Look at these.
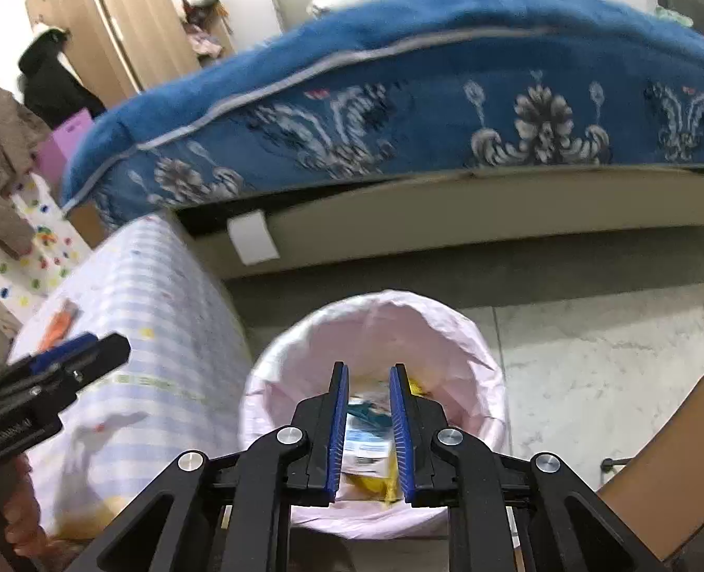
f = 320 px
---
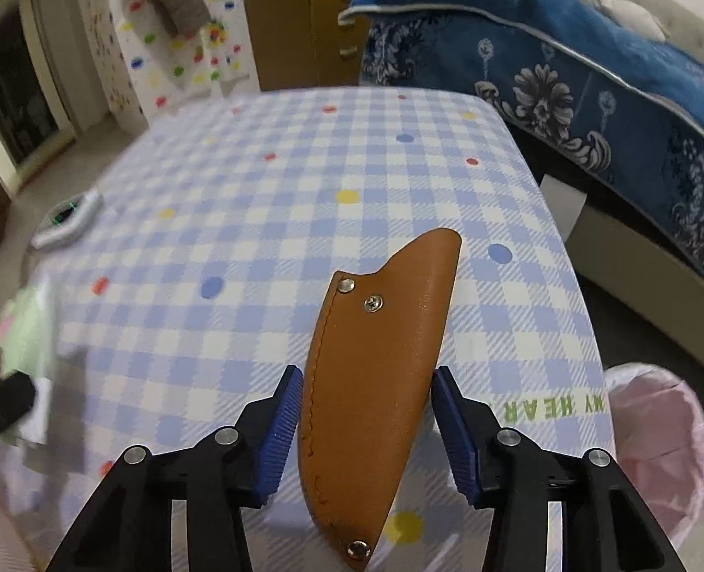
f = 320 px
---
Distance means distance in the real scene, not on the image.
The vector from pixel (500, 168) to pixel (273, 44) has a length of 144.7 centimeters.
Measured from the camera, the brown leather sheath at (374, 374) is 11.7 centimeters away.
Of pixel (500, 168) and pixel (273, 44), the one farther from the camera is pixel (273, 44).
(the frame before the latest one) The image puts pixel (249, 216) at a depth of 56.9 centimeters.
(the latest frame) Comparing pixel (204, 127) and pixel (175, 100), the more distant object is pixel (175, 100).
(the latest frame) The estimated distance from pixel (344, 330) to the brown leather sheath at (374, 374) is 2.3 centimeters.
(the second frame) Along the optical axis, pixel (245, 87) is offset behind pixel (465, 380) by 121.1 centimeters.
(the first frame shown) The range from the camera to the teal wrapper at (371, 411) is 37.5 centimeters.
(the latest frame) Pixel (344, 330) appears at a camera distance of 13.1 centimeters.
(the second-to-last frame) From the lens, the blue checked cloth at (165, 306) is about 34.6 centimeters away.
